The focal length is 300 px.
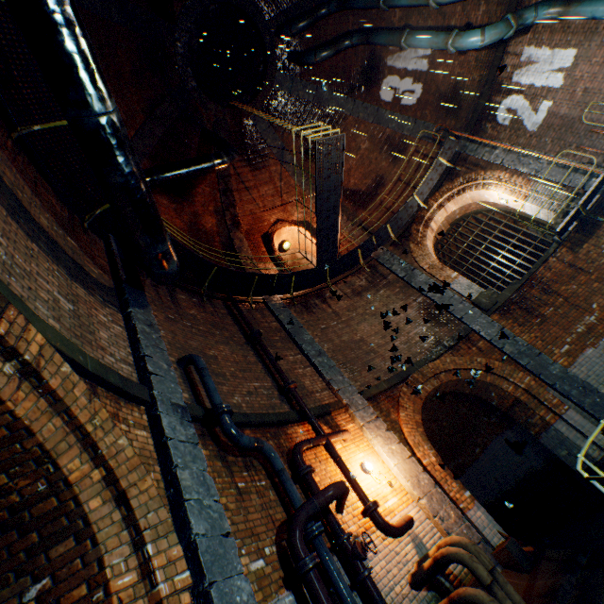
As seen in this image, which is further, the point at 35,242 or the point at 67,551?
the point at 35,242

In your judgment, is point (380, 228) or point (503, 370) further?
point (380, 228)

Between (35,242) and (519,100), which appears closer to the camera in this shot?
(35,242)

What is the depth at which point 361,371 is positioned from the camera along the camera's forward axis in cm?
960

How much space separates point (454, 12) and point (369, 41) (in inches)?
119

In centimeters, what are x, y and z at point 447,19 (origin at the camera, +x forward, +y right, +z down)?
(1113, 538, -1042)

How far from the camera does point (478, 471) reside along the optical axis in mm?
12688

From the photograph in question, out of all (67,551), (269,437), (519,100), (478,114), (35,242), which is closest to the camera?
(67,551)

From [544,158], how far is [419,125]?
531cm

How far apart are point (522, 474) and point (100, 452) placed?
13402 millimetres

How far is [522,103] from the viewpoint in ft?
34.2

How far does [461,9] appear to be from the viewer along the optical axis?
35.1 feet

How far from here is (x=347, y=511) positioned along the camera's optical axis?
5.73 metres

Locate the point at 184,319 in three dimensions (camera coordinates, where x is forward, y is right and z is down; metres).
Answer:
(7.69, -2.99, 0.44)

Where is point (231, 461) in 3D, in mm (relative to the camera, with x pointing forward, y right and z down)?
(4855, -1130, 2572)

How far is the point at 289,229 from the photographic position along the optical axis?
14766mm

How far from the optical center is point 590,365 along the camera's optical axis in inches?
338

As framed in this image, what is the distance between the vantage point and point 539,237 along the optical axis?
41.2ft

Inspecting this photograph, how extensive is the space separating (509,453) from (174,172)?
50.2ft

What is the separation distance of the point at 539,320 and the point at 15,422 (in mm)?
12201

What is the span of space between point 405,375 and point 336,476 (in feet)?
14.1

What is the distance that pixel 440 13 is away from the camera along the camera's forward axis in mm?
11180

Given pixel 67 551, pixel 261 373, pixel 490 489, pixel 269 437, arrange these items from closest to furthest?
pixel 67 551, pixel 269 437, pixel 261 373, pixel 490 489
